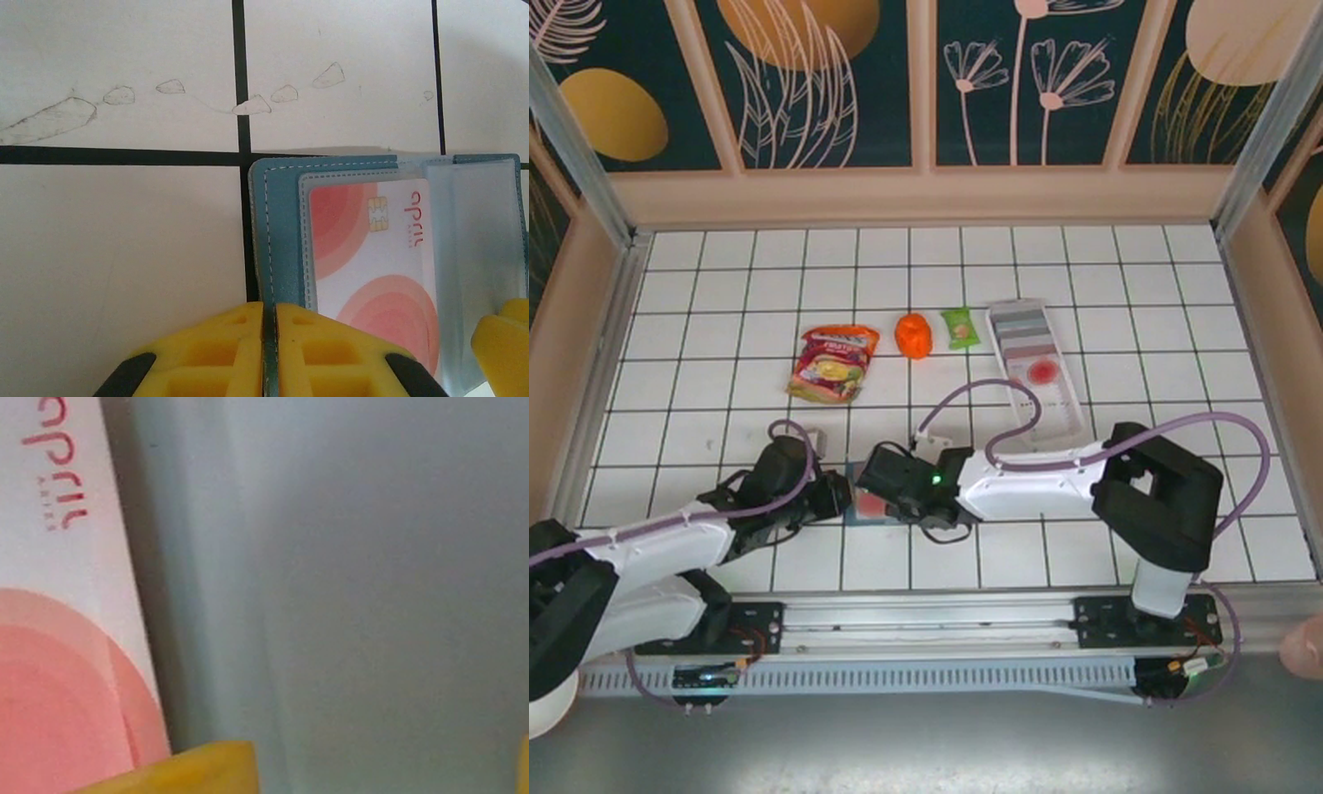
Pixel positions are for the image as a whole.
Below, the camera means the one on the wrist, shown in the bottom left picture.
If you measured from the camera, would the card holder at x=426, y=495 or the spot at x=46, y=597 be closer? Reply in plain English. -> The card holder at x=426, y=495 sits closer.
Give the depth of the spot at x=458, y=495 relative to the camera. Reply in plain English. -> 3.5 in.
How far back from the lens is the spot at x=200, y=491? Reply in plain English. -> The spot at x=200, y=491 sits about 4.2 in away.
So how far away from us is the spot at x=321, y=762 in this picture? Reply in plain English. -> That's 4.2 in.
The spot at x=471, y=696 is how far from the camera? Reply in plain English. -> I'd say 3.7 in.
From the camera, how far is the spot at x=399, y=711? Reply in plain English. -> I'd estimate 3.9 in.
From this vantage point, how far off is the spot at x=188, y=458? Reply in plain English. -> Somewhere near 4.2 in.
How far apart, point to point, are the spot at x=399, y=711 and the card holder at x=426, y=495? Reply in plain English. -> Straight line: 1.2 in.
